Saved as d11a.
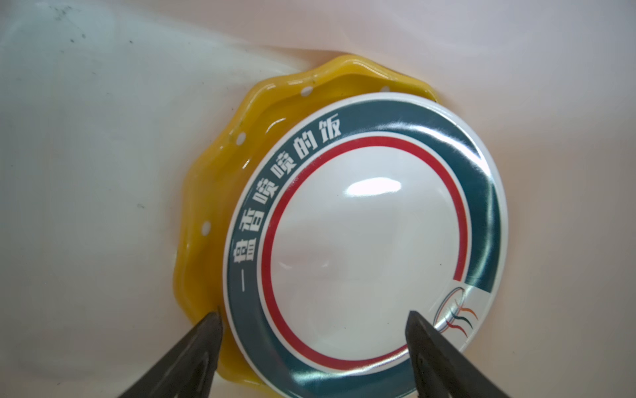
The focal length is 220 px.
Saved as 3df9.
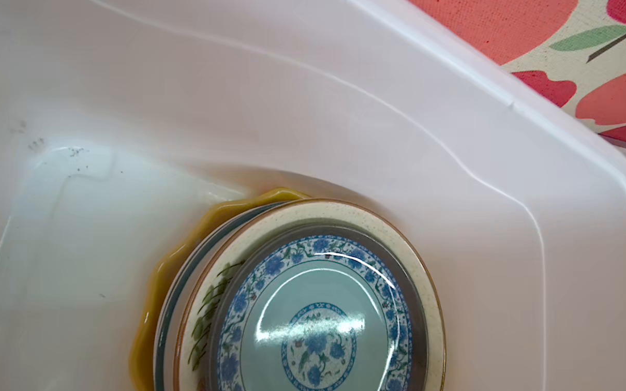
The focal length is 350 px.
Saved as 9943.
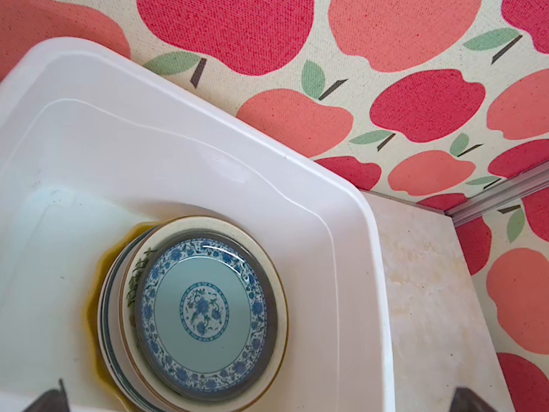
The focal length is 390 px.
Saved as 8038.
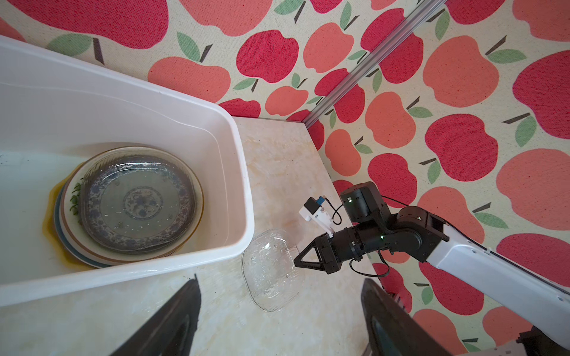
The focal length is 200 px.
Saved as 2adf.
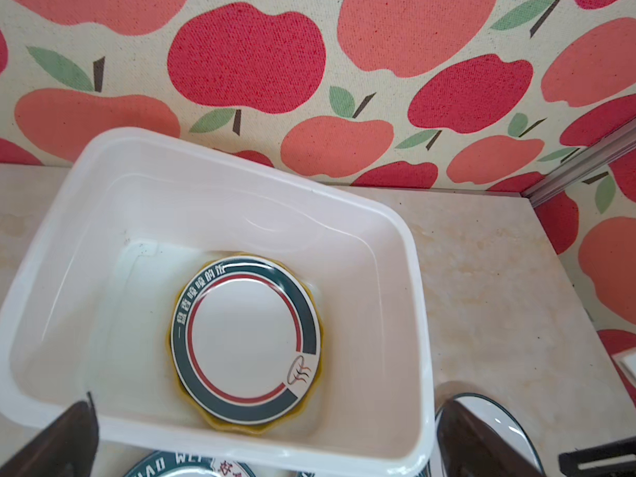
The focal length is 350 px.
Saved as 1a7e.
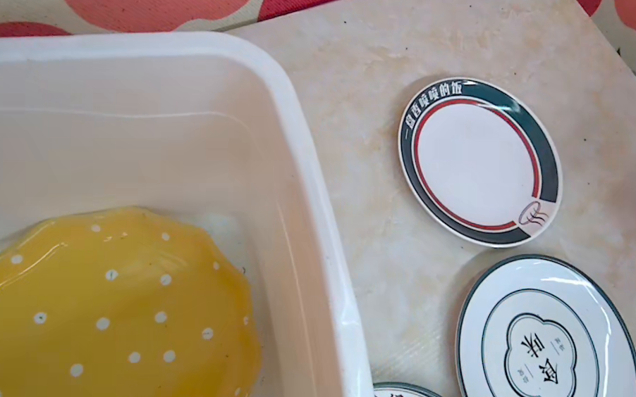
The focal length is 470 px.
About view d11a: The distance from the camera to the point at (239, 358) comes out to 117 mm.
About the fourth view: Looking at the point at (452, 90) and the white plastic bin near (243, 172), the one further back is the point at (452, 90).
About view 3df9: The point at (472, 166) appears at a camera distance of 182 mm.
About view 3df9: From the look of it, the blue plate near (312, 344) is 215 mm from the camera.
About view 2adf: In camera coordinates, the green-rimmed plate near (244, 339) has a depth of 419 mm.
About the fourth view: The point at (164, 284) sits 334 mm from the camera.
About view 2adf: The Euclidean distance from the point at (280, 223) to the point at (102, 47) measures 256 mm.
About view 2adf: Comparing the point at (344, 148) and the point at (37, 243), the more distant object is the point at (344, 148).
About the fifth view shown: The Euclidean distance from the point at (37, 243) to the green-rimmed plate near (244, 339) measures 248 mm.
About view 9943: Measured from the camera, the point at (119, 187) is 403 mm away.
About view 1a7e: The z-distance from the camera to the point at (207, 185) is 364 mm.
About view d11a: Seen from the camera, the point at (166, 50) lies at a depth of 109 mm.
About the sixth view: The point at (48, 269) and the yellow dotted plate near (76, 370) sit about 67 mm from each other.
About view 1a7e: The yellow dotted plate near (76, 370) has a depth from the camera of 337 mm.
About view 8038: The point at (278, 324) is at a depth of 421 mm.
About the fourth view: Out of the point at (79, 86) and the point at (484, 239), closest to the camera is the point at (79, 86).
